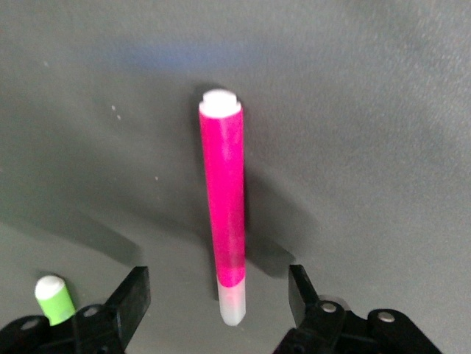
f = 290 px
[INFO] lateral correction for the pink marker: Right 0.2in
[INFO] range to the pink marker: 4.5in
